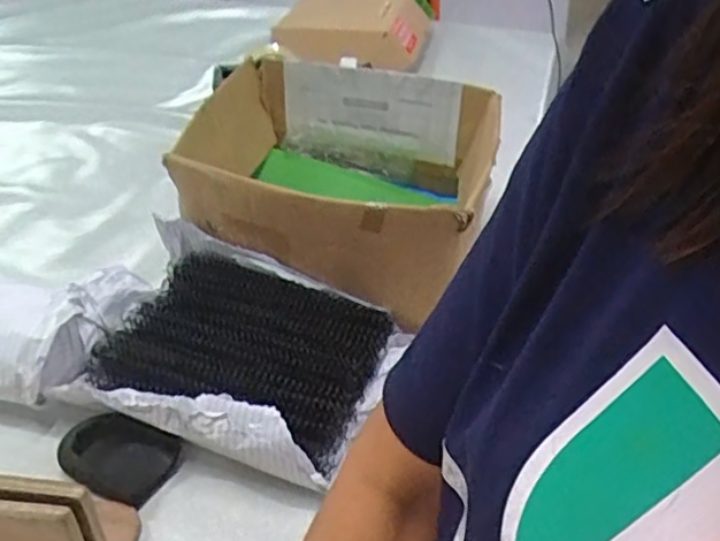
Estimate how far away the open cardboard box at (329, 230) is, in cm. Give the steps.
Edge pixels: (201, 105), (474, 239)
Real span ≈ 32.9 cm
Apparent span = √((474 − 201)² + (239 − 105)²) = 304 px
Focal length ≈ 690 px
Depth = focal length × real span ÷ apparent span = 690 × 32.9 ÷ 304 = 74.7 cm
